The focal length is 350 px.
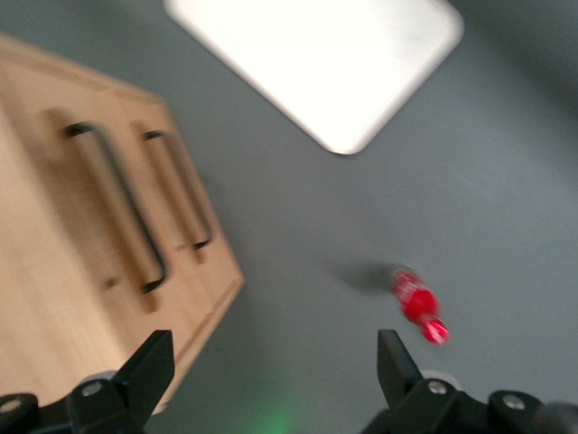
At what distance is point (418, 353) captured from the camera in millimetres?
625

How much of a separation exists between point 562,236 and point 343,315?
1.259ft

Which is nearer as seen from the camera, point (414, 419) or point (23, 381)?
point (414, 419)

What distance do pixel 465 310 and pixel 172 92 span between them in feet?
2.053

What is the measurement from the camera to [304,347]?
2.107ft

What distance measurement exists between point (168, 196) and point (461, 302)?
50.8 cm

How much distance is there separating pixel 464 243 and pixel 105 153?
541mm

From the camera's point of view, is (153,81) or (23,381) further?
(153,81)

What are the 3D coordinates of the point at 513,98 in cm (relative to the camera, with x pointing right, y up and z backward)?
(34.2, 18.5, -53.4)

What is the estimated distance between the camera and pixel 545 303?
1.926 feet

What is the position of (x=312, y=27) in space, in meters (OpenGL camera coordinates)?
(0.030, 0.297, -0.542)

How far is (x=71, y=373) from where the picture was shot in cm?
28.6

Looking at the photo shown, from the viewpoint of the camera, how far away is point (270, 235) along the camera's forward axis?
0.610m

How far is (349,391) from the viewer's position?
2.133 ft

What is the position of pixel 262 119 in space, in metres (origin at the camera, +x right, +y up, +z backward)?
(-0.051, 0.162, -0.576)

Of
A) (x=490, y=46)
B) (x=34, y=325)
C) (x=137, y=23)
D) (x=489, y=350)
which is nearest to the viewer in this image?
(x=34, y=325)

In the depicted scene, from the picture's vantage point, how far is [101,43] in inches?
22.65

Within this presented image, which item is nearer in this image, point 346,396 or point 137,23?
point 137,23

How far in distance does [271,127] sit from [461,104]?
30.4 centimetres

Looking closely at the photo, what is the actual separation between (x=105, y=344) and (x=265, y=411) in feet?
1.623

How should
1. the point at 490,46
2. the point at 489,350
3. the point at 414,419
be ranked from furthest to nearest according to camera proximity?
the point at 489,350
the point at 490,46
the point at 414,419

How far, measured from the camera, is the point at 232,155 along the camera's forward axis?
23.25 inches

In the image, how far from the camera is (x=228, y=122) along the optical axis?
58.1 centimetres
